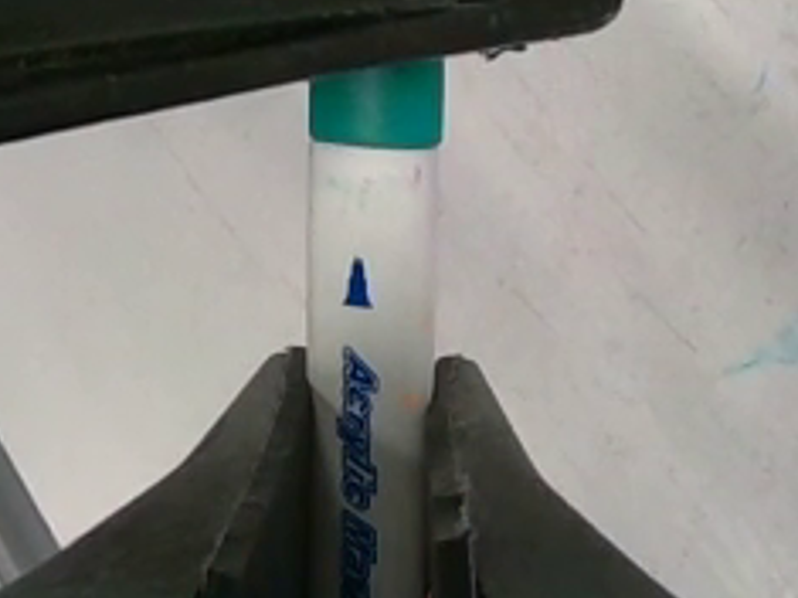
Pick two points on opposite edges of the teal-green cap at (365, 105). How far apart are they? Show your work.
True size: about 1.2 cm
Edges: (310, 105), (443, 105)
Size in the image = 443 - 310 = 133 px
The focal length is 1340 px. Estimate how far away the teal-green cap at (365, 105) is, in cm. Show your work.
Depth = focal length * true size / size in the image = 1340 * 1.2 / 133 = 12.1 cm
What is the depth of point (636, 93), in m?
0.255
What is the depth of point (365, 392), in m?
0.129
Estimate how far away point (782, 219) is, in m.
0.239
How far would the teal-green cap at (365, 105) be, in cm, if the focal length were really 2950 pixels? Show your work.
Depth = focal length * true size / size in the image = 2950 * 1.2 / 133 = 26.6 cm
